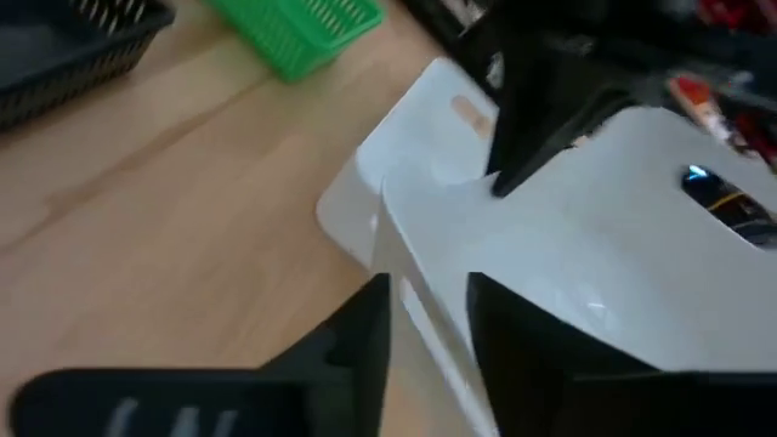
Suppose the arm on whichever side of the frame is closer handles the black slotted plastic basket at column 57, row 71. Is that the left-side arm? Yes.
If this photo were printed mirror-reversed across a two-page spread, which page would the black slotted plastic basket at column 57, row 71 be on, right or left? Right.
